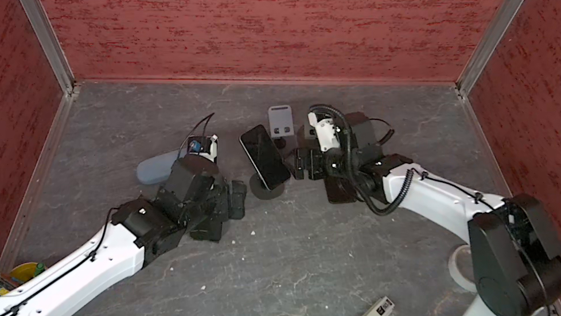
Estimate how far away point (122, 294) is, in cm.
85.4
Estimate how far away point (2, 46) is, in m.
0.948
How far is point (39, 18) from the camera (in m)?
1.065
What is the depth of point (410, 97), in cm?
121.1
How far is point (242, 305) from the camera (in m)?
0.843
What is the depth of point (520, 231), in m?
0.528
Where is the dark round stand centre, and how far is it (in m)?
(260, 189), 0.980 m
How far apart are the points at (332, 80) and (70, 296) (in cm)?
98.4
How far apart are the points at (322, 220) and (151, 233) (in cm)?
51.4
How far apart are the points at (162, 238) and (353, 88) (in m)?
0.832
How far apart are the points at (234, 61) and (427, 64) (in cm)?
56.4
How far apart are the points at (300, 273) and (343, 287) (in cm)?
9.1
